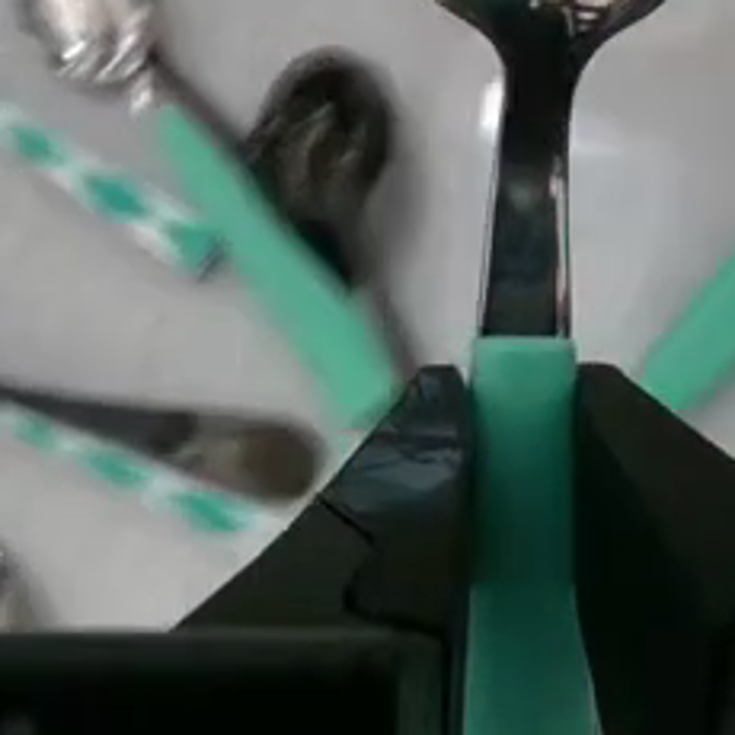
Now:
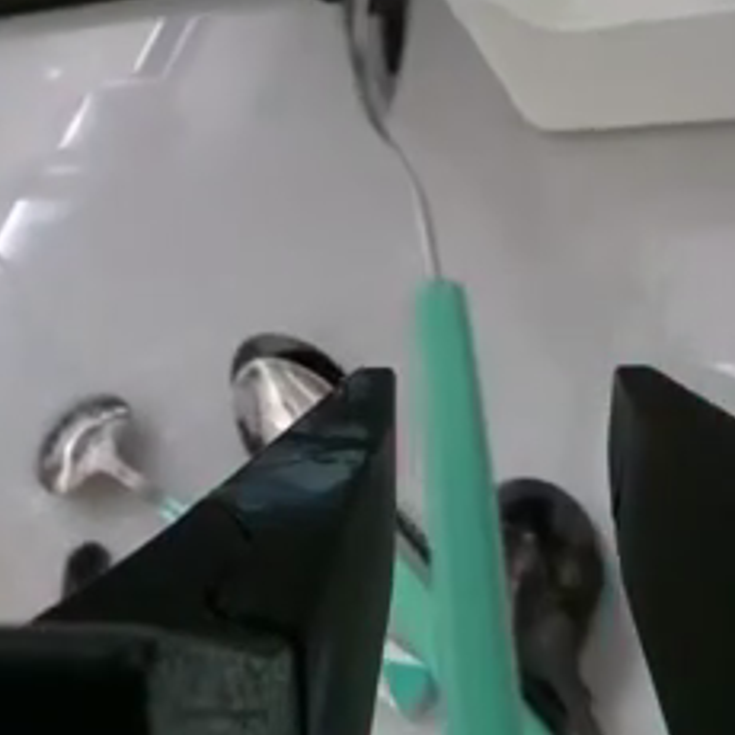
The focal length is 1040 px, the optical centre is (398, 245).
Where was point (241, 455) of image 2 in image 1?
[20, 35]
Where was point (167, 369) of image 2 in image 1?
out of view
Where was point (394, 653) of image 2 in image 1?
[181, 216]
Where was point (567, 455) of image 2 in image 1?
[367, 27]
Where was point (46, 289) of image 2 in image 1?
out of view
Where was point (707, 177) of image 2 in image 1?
out of view
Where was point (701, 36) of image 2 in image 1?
out of view
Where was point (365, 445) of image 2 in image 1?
on the gripper
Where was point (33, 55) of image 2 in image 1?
out of view
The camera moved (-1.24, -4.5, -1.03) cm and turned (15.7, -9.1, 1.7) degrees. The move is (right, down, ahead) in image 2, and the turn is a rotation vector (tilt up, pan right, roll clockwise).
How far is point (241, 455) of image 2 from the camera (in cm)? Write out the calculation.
Match in image 1: (20, 35)
Lens distortion: small
Corrected for the turn = (20, 35) rotated by (-15.7, 9.1, -1.7) degrees = (202, 334)
Disparity in y = 334 − 455 = -121 px
Pixels from centre = 334 − 245 = 89 px
Depth = (focal length × move down − pixels from centre × move ahead) ÷ disparity = (1040 × (-4.5) − 89 × (-1.03)) ÷ (-121) = (-4680 − (-91.67)) ÷ (-121) = -4588.33 ÷ (-121) = 37.9 cm
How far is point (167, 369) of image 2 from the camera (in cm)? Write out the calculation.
Match in image 1: out of view, so can't triangulate
Estimated depth ≈ 41.3 cm
